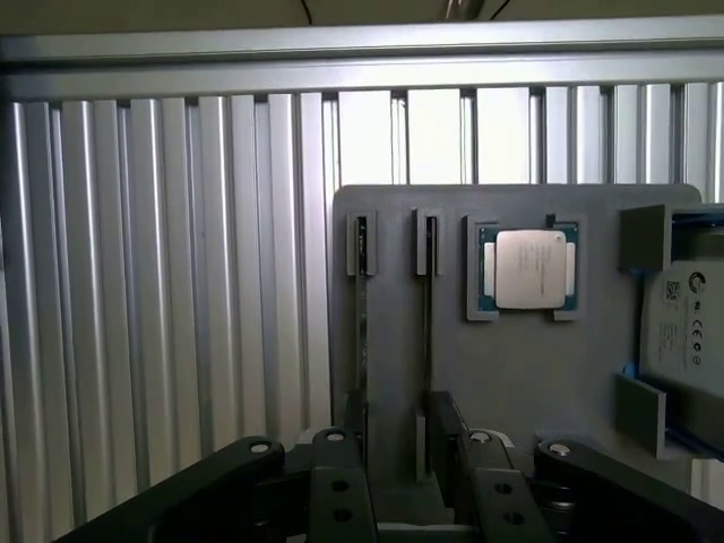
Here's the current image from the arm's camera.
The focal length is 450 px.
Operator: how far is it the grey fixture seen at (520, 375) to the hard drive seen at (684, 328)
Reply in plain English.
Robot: Looks like 0.083 m.
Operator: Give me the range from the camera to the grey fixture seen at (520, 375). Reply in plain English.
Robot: It's about 0.253 m away.
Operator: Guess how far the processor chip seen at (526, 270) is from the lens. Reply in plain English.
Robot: Close to 0.236 m.
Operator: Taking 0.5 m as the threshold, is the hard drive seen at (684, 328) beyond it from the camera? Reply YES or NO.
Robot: NO
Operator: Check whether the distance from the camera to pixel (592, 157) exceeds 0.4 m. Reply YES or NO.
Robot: NO
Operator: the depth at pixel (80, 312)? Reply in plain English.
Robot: Roughly 0.263 m.
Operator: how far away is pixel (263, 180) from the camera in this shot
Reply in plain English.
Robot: The depth is 0.260 m.
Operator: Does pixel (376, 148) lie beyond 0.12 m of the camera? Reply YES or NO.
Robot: YES
